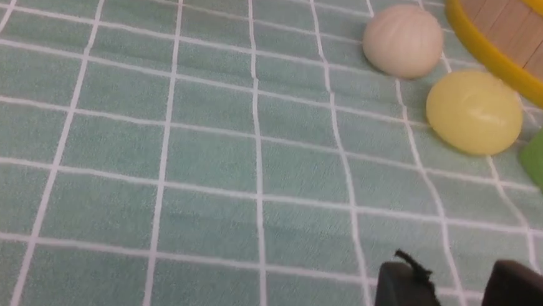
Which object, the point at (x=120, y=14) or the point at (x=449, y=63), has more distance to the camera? the point at (x=449, y=63)
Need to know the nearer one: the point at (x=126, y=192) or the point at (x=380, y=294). the point at (x=380, y=294)
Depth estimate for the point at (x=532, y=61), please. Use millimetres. 401mm
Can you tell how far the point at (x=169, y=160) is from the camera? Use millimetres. 259mm
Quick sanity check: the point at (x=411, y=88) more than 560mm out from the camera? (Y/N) N
